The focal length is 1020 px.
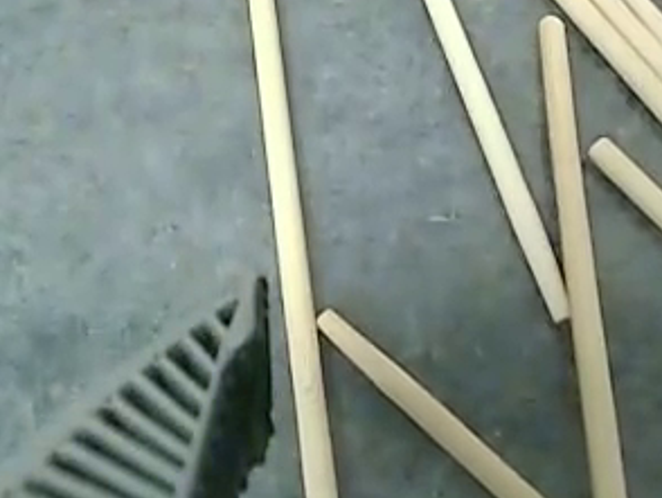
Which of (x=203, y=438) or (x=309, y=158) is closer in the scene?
(x=203, y=438)

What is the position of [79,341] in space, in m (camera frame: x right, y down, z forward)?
(-0.040, 0.015, 0.166)

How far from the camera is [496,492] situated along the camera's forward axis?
0.519 ft

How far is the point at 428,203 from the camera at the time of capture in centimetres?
17.4

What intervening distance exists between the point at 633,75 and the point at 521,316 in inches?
1.86

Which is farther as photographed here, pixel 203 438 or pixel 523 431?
pixel 523 431

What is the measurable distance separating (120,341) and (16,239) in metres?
0.024

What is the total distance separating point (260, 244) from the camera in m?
0.170

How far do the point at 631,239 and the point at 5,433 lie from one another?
10.5cm

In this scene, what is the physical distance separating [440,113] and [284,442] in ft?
0.202

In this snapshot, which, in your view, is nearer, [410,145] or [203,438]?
[203,438]

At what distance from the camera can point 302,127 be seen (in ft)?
0.576

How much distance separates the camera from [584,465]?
0.162 m

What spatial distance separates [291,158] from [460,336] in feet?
0.133

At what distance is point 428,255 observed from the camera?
17.2 cm

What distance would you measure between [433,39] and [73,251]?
0.072 meters

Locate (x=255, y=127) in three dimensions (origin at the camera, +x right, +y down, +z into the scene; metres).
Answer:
(-0.013, -0.021, 0.175)

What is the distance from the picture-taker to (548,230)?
172 millimetres

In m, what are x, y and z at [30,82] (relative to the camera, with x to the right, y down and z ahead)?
(-0.052, -0.029, 0.175)

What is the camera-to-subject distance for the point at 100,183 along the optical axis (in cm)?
17.2

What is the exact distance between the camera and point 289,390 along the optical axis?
16.1 centimetres
